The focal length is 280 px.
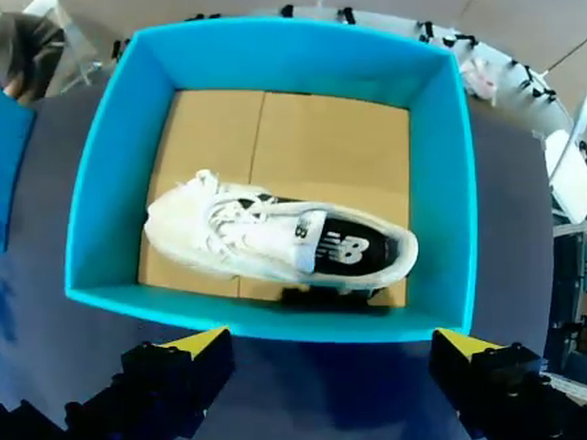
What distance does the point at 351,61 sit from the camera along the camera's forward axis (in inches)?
11.30

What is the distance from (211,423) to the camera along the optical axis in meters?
0.300

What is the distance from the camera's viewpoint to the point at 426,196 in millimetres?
295

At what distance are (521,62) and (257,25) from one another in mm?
2123

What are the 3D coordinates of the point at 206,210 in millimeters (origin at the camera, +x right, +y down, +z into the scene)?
(-82, -10, 253)

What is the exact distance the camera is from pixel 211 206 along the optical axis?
0.828 feet

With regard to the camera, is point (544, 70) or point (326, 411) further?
point (544, 70)

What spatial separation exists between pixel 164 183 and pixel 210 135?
0.296ft

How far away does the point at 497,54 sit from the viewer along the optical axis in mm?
1337

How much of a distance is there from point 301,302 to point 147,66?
14.01 inches

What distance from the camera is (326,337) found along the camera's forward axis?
19.0 cm

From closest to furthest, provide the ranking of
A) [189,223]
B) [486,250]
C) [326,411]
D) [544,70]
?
[189,223] < [326,411] < [486,250] < [544,70]

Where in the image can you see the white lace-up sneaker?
(273, 236)

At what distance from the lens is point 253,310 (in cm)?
25.4

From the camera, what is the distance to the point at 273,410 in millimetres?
304

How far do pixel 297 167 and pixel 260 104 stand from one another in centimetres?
10.9

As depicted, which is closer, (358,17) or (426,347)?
(426,347)

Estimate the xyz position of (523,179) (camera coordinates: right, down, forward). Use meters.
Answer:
(0.391, -0.076, 0.356)
